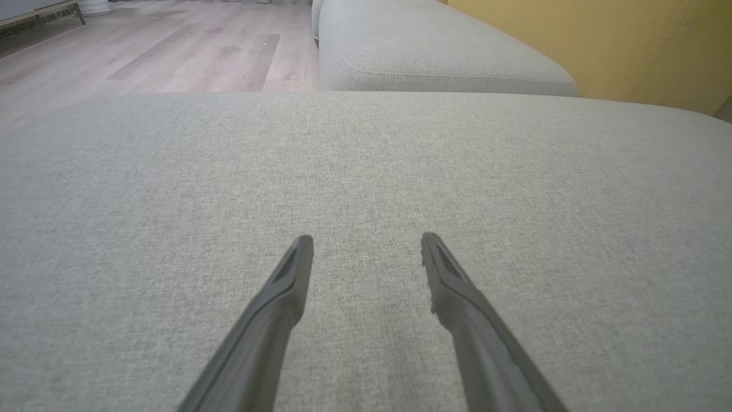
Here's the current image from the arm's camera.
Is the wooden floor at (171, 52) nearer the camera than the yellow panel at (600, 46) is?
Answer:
No
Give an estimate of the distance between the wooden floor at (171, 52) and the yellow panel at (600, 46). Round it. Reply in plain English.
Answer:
They're about 200 cm apart.
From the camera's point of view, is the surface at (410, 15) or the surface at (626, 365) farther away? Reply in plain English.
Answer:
The surface at (410, 15), it's more distant.
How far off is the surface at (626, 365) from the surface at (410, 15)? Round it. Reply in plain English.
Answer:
approx 95 cm
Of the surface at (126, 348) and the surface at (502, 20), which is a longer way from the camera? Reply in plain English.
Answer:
The surface at (502, 20), I'd say.
